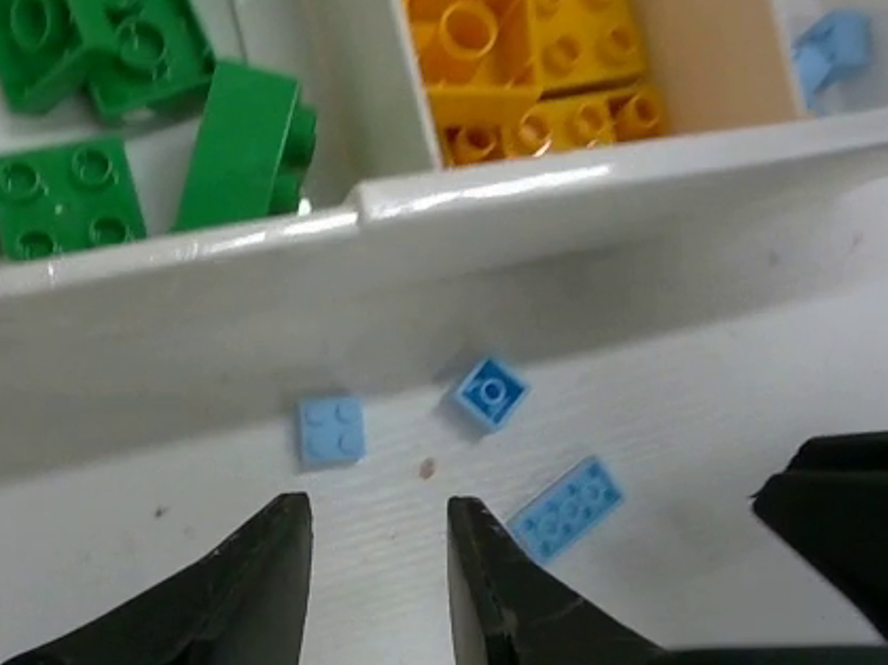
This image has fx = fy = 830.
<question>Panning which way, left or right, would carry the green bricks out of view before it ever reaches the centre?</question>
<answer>Right.</answer>
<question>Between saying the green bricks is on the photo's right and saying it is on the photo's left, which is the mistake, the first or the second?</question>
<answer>The first.</answer>
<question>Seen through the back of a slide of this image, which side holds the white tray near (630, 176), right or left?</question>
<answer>Left.</answer>
